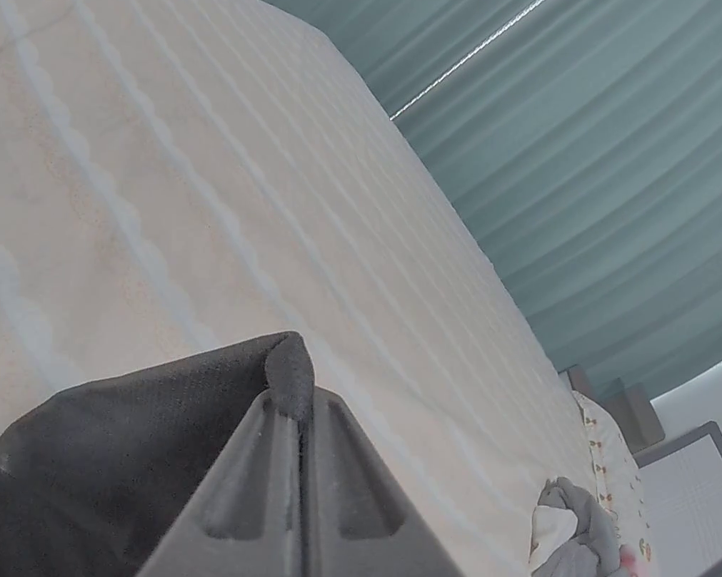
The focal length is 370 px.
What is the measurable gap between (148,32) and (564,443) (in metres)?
1.09

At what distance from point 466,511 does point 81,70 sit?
508mm

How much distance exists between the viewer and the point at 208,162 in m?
0.27

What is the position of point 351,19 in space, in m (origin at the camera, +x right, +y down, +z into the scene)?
(-0.007, -1.021, 1.184)

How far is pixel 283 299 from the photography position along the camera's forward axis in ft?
0.90

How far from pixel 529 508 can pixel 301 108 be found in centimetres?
65.9

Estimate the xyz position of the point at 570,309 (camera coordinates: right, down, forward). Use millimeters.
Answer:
(864, 115, 1475)

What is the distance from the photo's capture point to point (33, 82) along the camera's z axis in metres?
0.15

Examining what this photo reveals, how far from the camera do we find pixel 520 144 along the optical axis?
1.25 metres

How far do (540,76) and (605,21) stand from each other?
1.063ft

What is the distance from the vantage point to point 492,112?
4.005ft

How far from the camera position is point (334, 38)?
1.23m

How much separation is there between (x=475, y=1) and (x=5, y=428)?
5.025ft

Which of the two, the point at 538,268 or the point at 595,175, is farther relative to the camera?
the point at 538,268

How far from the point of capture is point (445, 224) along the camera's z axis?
86.1 cm

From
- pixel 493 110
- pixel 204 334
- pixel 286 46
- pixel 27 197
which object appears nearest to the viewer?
pixel 27 197

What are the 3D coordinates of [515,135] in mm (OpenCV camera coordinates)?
(578, -528, 1239)

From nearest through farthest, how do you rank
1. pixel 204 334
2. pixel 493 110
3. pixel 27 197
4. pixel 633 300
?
pixel 27 197 < pixel 204 334 < pixel 493 110 < pixel 633 300

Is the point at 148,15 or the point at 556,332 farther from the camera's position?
the point at 556,332

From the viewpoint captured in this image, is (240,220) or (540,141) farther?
(540,141)

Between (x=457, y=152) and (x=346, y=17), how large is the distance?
68.3 centimetres

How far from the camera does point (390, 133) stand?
900 millimetres

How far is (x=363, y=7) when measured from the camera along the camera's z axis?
115.4 cm
